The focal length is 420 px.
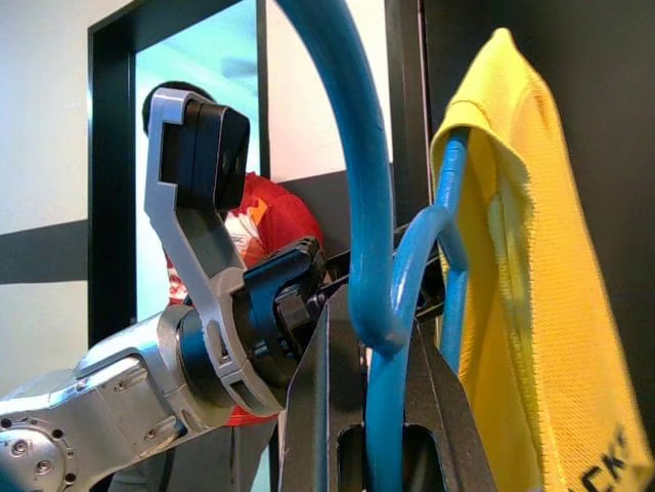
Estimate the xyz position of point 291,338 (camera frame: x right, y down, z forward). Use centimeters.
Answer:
(-1.3, 3.8, 16.0)

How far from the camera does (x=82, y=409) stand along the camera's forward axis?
18.1cm

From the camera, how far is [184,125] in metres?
0.155

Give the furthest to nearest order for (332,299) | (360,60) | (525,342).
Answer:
(525,342)
(332,299)
(360,60)

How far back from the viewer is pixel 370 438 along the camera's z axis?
6.4cm

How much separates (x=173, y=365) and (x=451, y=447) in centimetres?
14.9

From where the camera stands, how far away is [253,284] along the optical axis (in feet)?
0.559

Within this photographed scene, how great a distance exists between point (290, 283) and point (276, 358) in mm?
31

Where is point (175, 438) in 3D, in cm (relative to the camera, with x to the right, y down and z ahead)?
(-6.8, 9.0, 18.7)

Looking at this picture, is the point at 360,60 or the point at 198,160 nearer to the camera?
the point at 360,60

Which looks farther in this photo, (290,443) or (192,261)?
(192,261)

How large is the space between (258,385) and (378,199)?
13.4 centimetres

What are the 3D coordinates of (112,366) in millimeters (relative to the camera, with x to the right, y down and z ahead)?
(-96, 57, 186)

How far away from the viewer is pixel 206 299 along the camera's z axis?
0.167 metres

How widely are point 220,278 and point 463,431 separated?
0.128 metres

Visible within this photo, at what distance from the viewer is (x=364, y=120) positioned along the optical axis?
6.0 centimetres

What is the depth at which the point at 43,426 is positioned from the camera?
0.610 ft

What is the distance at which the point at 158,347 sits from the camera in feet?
0.589

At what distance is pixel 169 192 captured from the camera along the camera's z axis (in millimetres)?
158

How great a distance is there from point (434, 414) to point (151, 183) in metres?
0.132

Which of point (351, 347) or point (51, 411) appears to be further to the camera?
point (51, 411)

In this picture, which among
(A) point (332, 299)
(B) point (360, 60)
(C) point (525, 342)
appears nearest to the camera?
(B) point (360, 60)

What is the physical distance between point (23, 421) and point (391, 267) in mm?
207
